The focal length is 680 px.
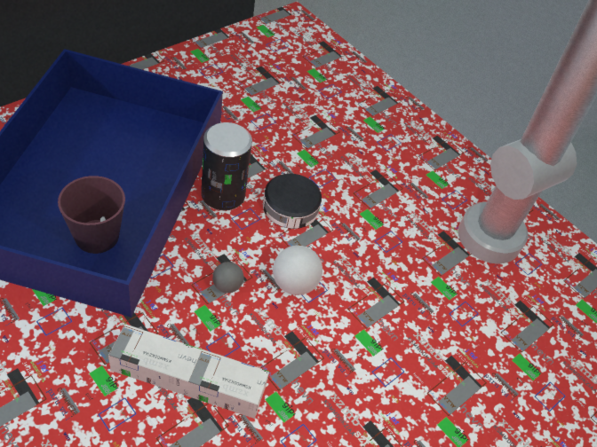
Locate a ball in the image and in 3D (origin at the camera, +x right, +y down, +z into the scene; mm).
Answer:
(227, 277), at (-92, 70, 877)

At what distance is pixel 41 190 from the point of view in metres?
0.97

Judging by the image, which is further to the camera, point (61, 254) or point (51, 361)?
point (61, 254)

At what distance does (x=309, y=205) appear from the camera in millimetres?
979

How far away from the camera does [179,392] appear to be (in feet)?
2.64

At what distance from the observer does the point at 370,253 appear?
985mm

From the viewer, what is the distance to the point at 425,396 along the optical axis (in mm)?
854

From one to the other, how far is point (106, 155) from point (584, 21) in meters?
0.68

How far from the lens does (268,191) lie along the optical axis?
985mm

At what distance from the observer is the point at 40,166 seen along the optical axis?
995 mm

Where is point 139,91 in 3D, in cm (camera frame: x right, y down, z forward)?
(-25.6, -21.2, 108.3)

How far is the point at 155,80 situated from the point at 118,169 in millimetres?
158

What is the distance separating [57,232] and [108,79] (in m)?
0.29

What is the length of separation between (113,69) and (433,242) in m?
0.57

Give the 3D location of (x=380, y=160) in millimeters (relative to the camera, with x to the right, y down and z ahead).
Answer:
(135, -104, 1110)

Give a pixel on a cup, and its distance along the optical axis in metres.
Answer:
(91,208), 0.928 metres

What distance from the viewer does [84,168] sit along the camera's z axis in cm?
100.4

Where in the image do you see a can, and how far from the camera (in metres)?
[291, 200], 0.980 metres

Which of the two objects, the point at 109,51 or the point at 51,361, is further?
the point at 109,51
